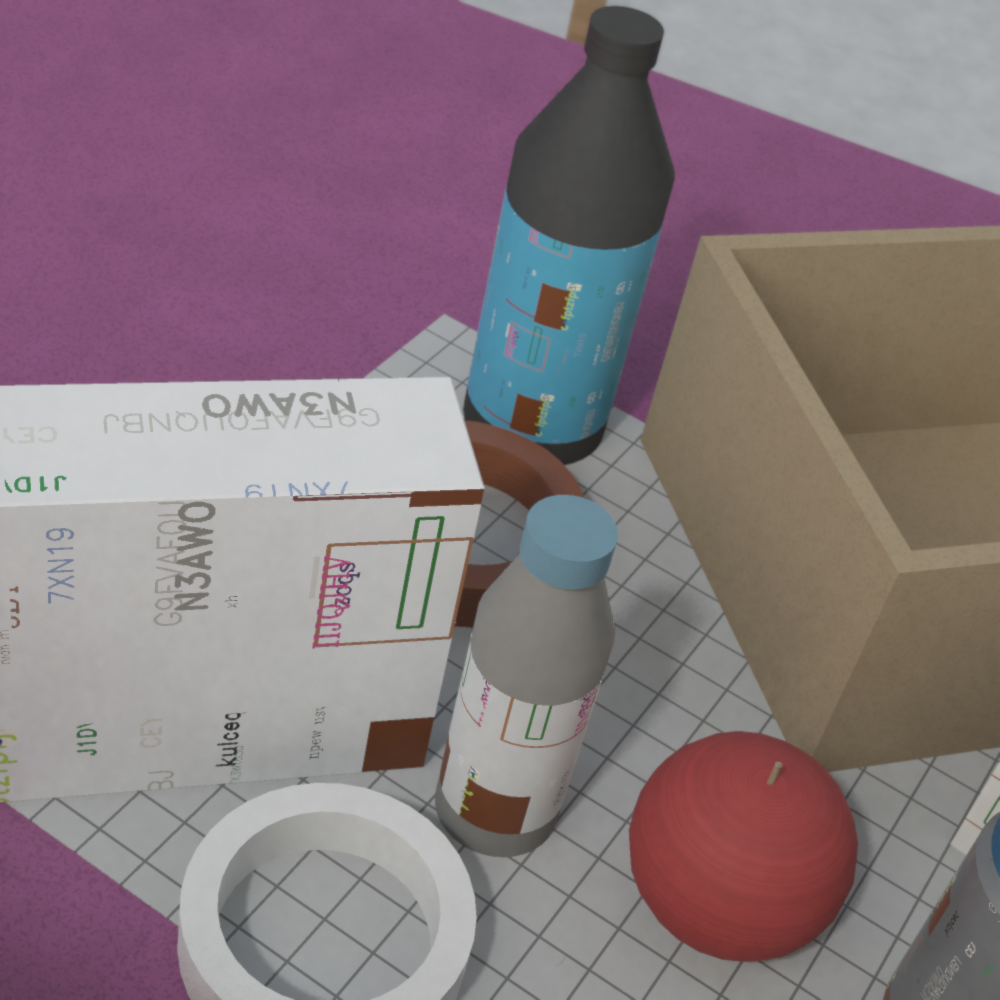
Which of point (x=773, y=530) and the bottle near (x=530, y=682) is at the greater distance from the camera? Point (x=773, y=530)
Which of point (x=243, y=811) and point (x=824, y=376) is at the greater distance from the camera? Point (x=824, y=376)
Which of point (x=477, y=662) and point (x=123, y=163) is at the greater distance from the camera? Point (x=123, y=163)
